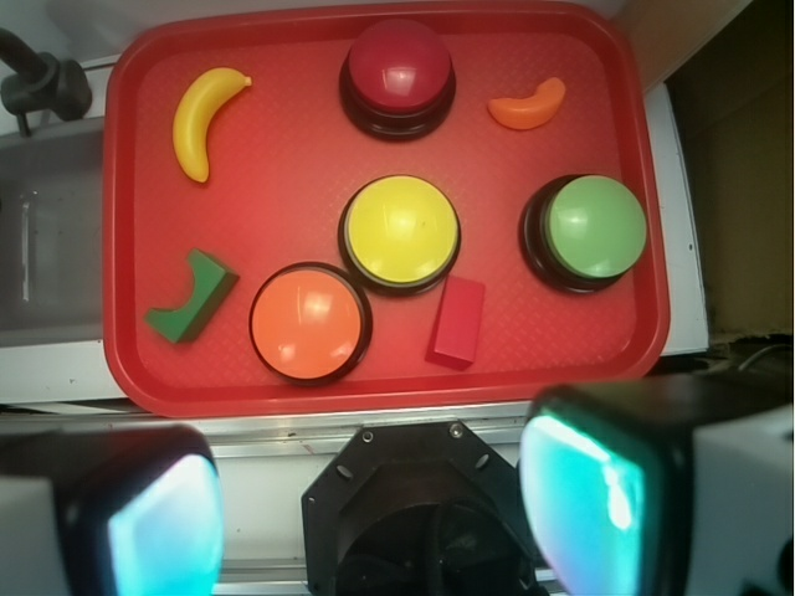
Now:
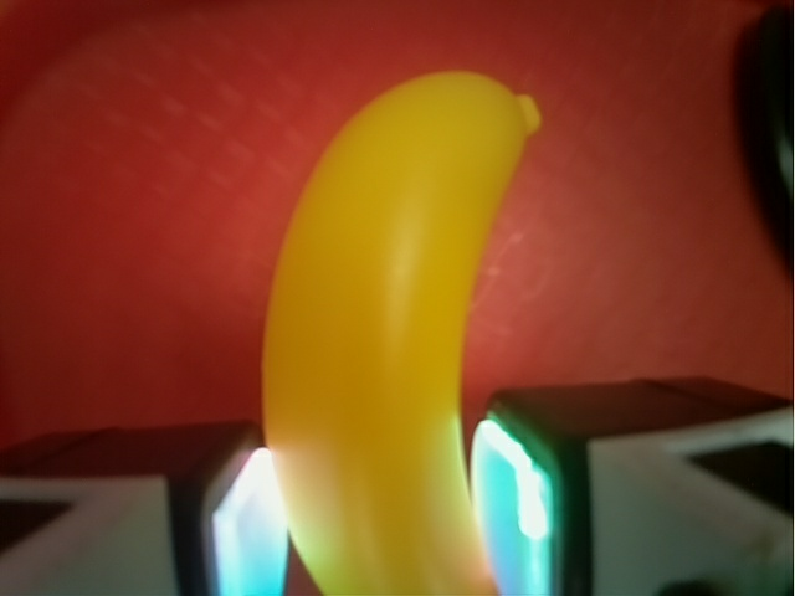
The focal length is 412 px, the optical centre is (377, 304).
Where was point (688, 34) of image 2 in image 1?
[329, 55]
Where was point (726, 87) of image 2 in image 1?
[339, 70]
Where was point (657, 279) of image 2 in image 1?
[303, 121]
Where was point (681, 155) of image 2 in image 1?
[317, 89]
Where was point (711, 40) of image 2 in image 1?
[337, 57]
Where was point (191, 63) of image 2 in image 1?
[192, 61]
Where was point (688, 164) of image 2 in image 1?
[319, 92]
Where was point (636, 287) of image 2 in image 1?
[296, 122]
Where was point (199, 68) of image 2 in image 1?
[194, 63]
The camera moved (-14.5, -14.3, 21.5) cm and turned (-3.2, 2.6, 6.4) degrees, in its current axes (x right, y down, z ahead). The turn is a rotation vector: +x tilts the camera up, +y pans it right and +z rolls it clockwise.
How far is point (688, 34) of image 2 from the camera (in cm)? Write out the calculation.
Same point in image 1: (329, 55)
Lens distortion: too large to triangulate
Estimated depth ≈ 8.3 cm
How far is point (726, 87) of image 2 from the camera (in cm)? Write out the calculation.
Same point in image 1: (339, 70)
Lens distortion: too large to triangulate
Estimated depth ≈ 8.4 cm
